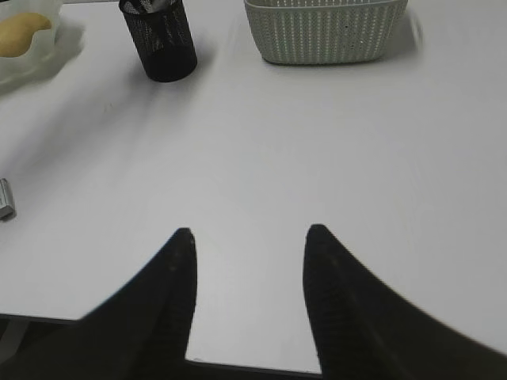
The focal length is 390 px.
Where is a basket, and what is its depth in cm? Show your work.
Position in the image: (325, 32)
Edge pixels: (251, 32), (391, 32)
Apparent size = 391 - 251 = 140 px
Real size ~ 16.7 cm
Depth = focal length * real size / apparent size = 390 * 16.7 / 140 = 46.5 cm
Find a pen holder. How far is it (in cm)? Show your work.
Position in the image: (162, 39)
Edge pixels: (134, 44), (189, 29)
Apparent size = sqrt((189 - 134)**2 + (44 - 29)**2) = 57 px
Real size ~ 7.0 cm
Depth = focal length * real size / apparent size = 390 * 7.0 / 57 = 47.9 cm
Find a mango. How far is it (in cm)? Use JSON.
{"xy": [20, 32], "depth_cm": 56.7}
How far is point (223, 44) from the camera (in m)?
0.56
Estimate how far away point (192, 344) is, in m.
0.32
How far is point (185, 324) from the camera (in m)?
0.10
